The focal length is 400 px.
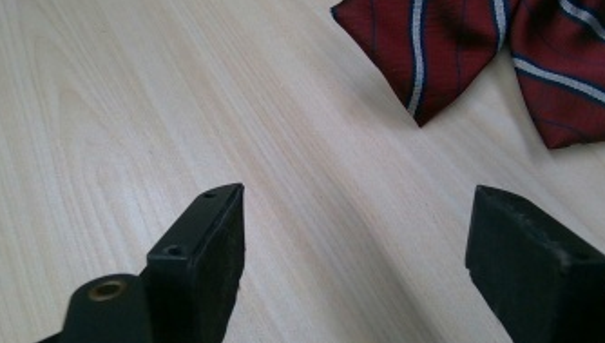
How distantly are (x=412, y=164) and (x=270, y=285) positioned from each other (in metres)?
0.077

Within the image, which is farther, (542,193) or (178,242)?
(542,193)

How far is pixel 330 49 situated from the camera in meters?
0.191

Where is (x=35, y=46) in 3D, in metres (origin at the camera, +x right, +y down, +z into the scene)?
(-0.146, -0.068, 0.222)

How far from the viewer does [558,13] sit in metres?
0.167

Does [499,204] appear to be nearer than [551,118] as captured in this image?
Yes

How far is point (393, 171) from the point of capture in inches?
6.52

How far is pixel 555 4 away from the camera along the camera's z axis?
0.166 meters

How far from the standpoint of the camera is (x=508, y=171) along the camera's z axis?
0.518 feet

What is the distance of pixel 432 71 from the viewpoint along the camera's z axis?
15.9 centimetres

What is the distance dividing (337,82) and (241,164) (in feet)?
0.191

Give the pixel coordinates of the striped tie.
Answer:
[515, 37]

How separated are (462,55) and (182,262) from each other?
0.472 ft

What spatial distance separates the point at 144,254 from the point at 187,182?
0.036m

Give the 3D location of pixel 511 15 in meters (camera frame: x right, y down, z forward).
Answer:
(0.088, -0.065, 0.162)

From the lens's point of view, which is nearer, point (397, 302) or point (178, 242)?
point (178, 242)

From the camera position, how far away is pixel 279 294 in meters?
0.156

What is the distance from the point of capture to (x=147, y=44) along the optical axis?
0.209 metres
